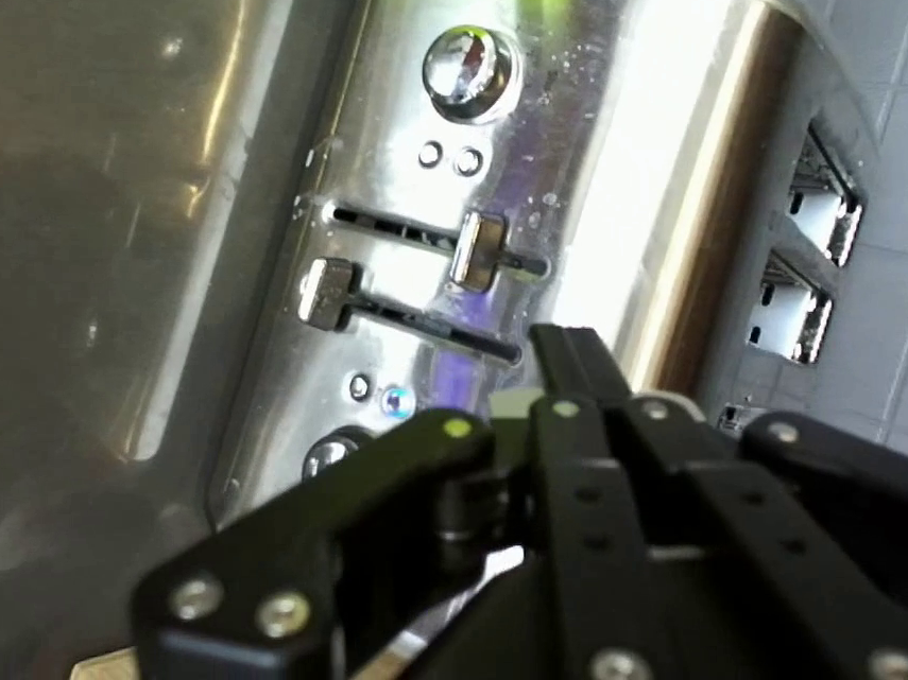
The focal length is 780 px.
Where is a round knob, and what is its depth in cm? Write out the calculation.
Position in the image: (467, 63)
Edges: (432, 99), (502, 41)
Span in the image = √((502 - 432)² + (99 - 41)²) = 91 px
Real span ≈ 3.4 cm
Distance from the camera = focal length · real span / span in the image = 780 · 3.4 / 91 = 29.1 cm
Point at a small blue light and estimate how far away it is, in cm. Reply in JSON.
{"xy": [397, 400], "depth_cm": 30.6}
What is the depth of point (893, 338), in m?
0.463
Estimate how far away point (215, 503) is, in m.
0.353
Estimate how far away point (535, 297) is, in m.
0.283
